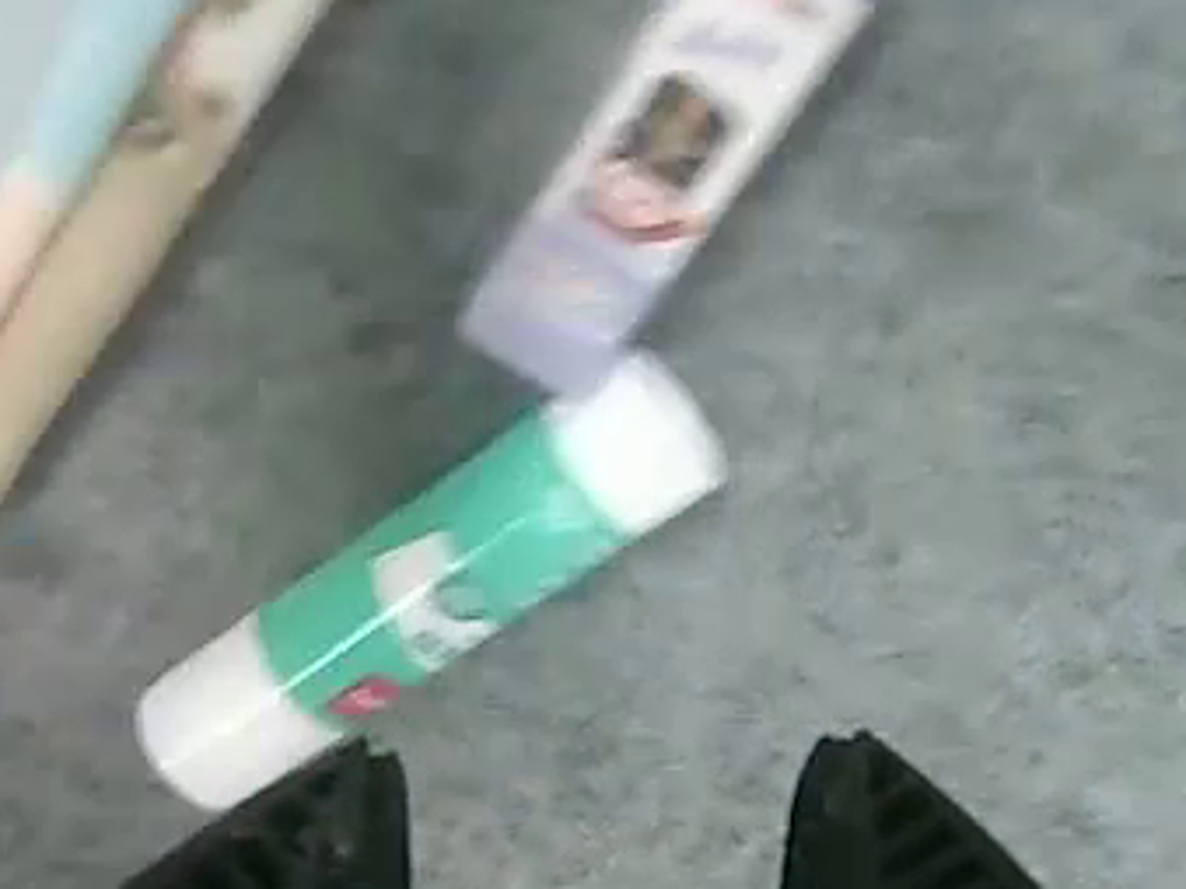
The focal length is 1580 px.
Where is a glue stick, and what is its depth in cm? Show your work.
Location: (613, 460)
Opposite edges: (382, 522), (467, 650)
Size in pixels = √((467 − 382)² + (650 − 522)²) = 154 px
True size ≈ 1.9 cm
Distance from the camera = focal length × true size / size in pixels = 1580 × 1.9 / 154 = 19.5 cm
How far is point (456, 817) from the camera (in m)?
0.227
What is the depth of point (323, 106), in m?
0.178
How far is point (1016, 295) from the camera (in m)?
0.185
